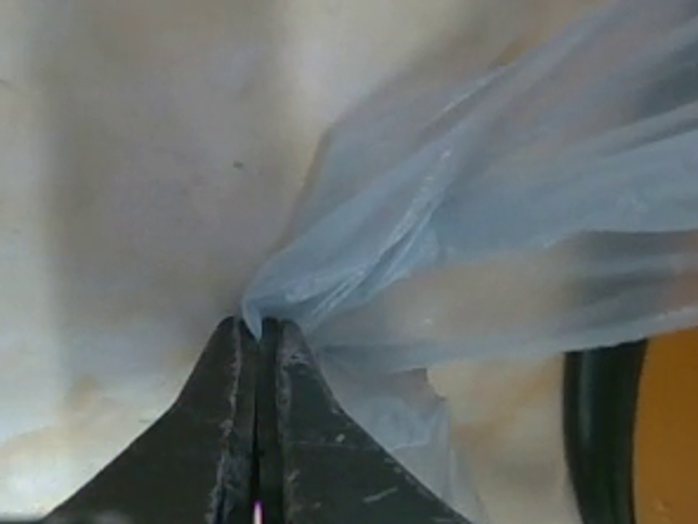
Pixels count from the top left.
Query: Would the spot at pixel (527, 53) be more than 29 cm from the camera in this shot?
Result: no
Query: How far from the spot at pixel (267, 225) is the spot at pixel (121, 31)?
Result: approx. 3.6 cm
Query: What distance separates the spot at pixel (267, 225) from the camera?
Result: approx. 14.6 cm
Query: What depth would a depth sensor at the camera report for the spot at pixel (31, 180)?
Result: approx. 12.9 cm
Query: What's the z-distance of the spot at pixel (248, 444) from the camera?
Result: approx. 10.6 cm
